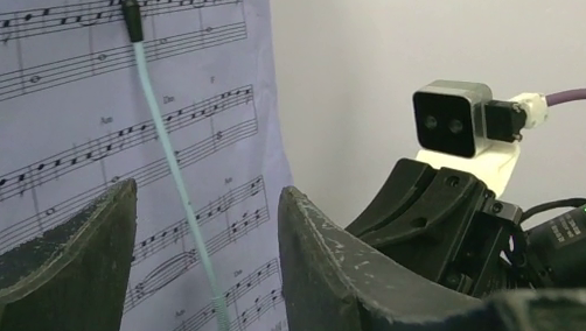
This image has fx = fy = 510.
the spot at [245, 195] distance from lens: 22.3 centimetres
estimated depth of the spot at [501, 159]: 31.1 centimetres
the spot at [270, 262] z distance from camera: 24.2 centimetres
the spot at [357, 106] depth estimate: 67.4 centimetres
